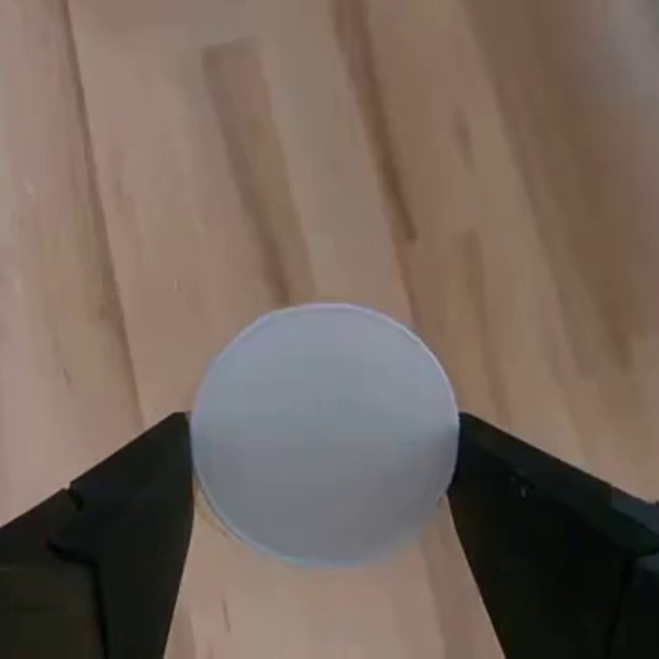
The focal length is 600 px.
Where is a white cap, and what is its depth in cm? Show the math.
Pixel: (324, 405)
Opposite edges: (324, 304), (324, 564)
Span in the image = 564 - 304 = 260 px
True span ~ 4.5 cm
Depth = focal length * true span / span in the image = 600 * 4.5 / 260 = 10.4 cm
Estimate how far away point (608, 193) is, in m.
0.294
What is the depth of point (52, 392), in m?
0.283
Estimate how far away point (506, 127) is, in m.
0.301
